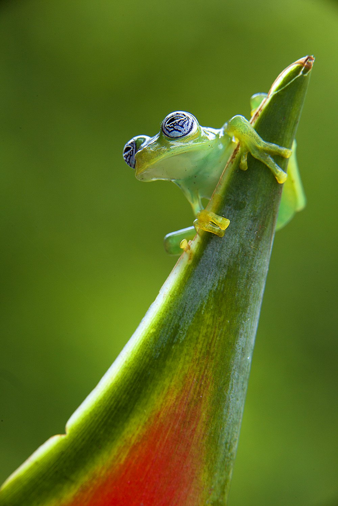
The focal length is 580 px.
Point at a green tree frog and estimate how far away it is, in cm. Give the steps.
Pixel: (207, 165)
Edges: (123, 154), (299, 178)
Span in pixels = sqrt((299 - 123)^2 + (178 - 154)^2) = 178 px
Physical span ≈ 2.2 cm
Distance = focal length * physical span / span in pixels = 580 * 2.2 / 178 = 7.2 cm
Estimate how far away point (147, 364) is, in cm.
5.1
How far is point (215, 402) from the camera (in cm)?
5.2
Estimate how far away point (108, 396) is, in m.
0.050
